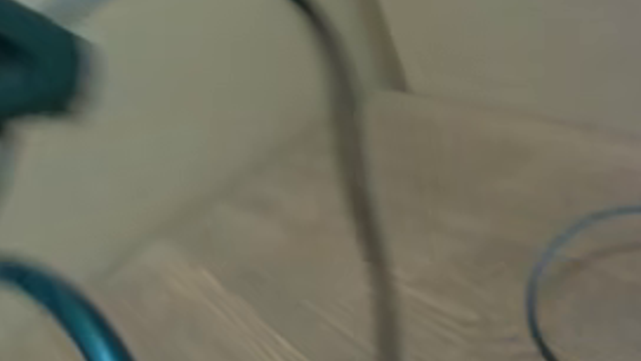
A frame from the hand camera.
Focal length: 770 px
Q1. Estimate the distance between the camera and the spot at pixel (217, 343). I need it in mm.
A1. around 740 millimetres

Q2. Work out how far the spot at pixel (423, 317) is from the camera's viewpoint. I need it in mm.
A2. around 666 millimetres

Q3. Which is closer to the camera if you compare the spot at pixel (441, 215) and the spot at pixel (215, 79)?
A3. the spot at pixel (441, 215)

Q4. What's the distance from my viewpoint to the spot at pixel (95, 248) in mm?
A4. around 951 millimetres

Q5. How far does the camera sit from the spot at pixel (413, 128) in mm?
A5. around 979 millimetres

